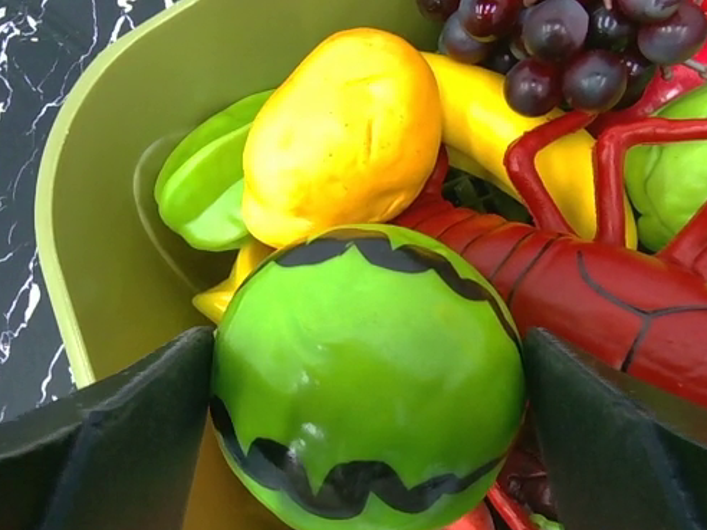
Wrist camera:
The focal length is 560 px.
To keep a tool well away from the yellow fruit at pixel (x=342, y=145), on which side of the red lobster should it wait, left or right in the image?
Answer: right
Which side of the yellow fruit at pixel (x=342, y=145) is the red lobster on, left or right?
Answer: right
